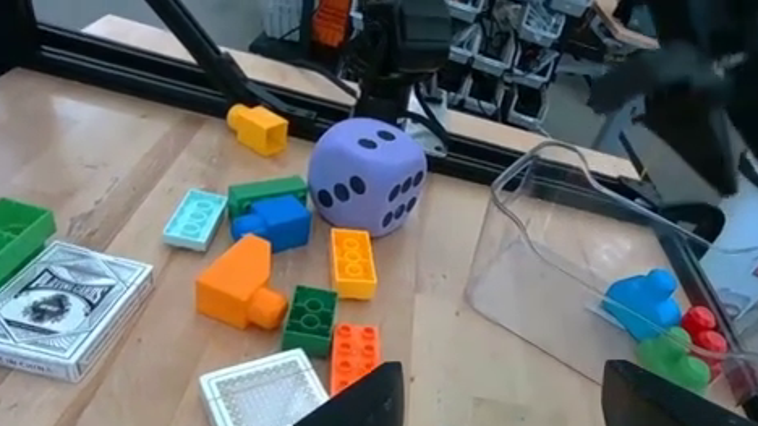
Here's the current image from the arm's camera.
Which is bigger in real life, the purple die or the orange building brick at (353,266)?
Answer:
The purple die.
Considering the location of the purple die at (368,166), what displacement along the camera's left/right, up/down and forward/back would the orange building brick at (353,266) need to reach it?
Answer:
0.9 cm right, 8.4 cm up, 1.5 cm forward.
Hey, the place where the blue brick at (277,221) is: how would the orange building brick at (353,266) have to move to get there, in the camera's left/right, up/down and forward/back?
Answer:
6.1 cm left, 3.6 cm up, 0.2 cm back.
